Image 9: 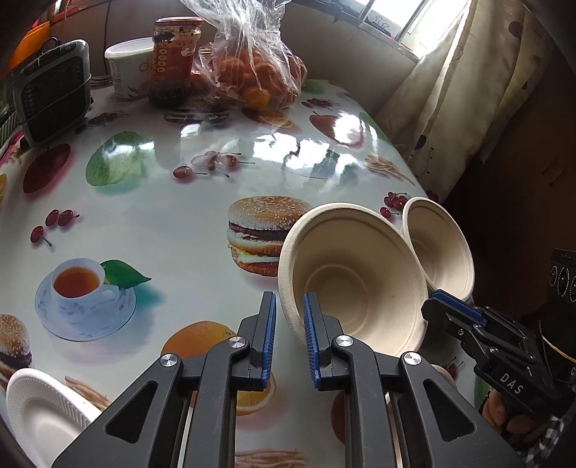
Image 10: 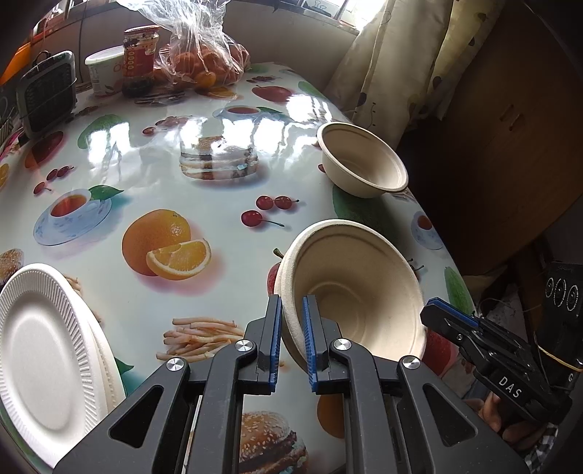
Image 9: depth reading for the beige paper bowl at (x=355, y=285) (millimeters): 186
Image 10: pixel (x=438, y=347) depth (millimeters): 205
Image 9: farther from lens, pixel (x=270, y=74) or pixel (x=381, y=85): pixel (x=381, y=85)
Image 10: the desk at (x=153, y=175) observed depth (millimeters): 198
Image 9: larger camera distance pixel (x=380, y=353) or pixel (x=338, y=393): pixel (x=338, y=393)
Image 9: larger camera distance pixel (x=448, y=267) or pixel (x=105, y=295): pixel (x=448, y=267)
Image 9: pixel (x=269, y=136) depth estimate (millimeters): 274
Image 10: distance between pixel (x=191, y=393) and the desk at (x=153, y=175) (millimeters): 216
